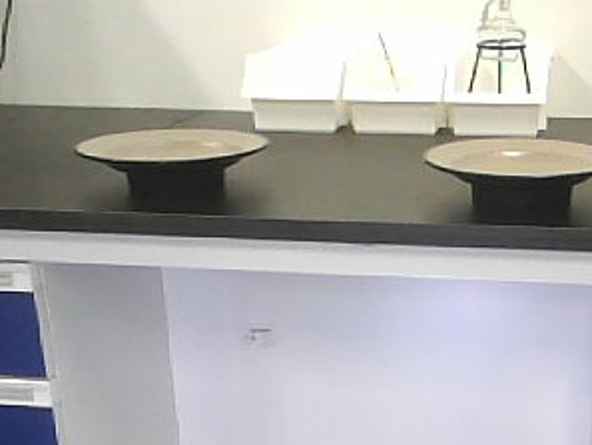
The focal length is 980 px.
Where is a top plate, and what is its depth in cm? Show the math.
Position in the image: (170, 142)
Edge pixels: (76, 149), (265, 144)
Apparent size = √((265 - 76)² + (149 - 144)²) = 189 px
Physical size ≈ 22.0 cm
Distance = focal length · physical size / apparent size = 980 · 22.0 / 189 = 114.1 cm
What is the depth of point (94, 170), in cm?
129.1
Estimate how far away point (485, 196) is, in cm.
109.8
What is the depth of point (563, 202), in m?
1.098
